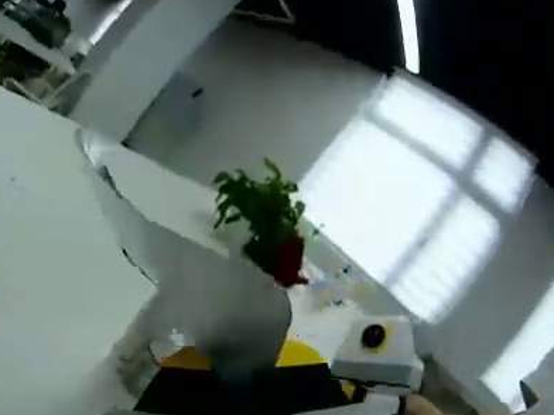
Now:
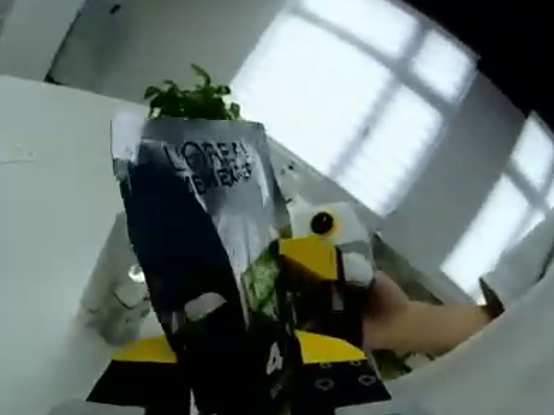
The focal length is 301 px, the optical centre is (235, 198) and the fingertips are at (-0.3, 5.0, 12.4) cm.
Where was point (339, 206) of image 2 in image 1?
[392, 321]
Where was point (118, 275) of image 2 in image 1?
[156, 332]
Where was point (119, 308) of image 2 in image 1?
[148, 363]
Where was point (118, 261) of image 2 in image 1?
[158, 319]
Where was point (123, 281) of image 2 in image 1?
[161, 339]
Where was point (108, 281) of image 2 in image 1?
[145, 335]
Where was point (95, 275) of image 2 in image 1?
[134, 327]
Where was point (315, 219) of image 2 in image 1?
[367, 331]
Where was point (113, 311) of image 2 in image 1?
[142, 364]
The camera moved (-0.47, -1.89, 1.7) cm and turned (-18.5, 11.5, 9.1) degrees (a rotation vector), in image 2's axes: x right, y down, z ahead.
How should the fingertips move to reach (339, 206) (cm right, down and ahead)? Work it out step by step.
In image 1: (392, 321)
Lens distortion: too large to triangulate
Estimated depth ~ 27.9 cm
Right of the camera ~ 10.1 cm
Down from the camera ~ 0.8 cm
Offset = (right, down, depth) - fingertips = (10.1, 0.8, 27.9) - (-0.3, 5.0, 12.4) = (10.4, -4.2, 15.5) cm
Between the fingers? no
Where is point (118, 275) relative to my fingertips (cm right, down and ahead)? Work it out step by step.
In image 1: (156, 332)
Lens distortion: too large to triangulate
Estimated depth ~ 31.1 cm
Right of the camera ~ -13.2 cm
Down from the camera ~ 8.7 cm
Offset = (right, down, depth) - fingertips = (-13.2, 8.7, 31.1) - (-0.3, 5.0, 12.4) = (-12.9, 3.7, 18.7) cm
Between the fingers? no
